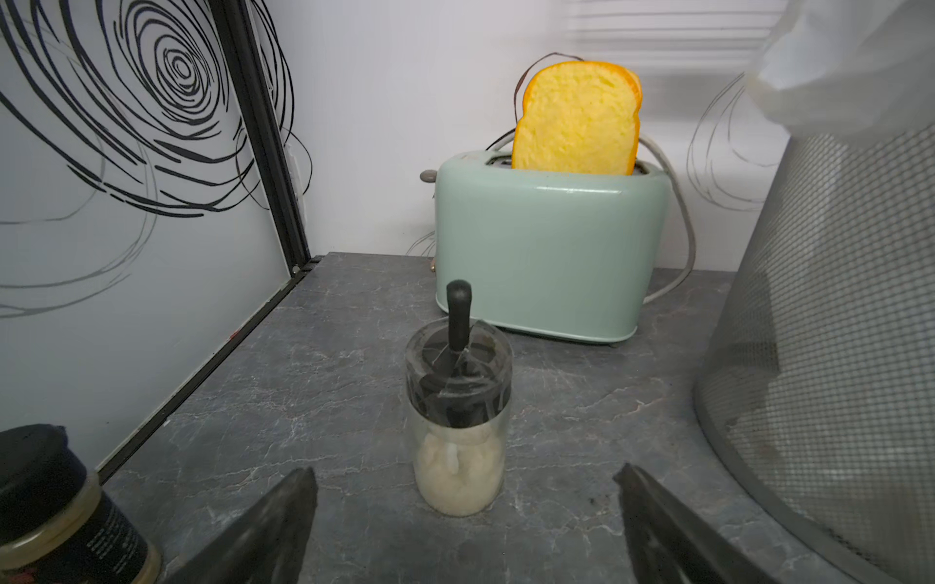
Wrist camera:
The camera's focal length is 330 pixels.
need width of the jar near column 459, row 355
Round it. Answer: 6 cm.
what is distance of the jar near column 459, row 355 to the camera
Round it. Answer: 18 cm.
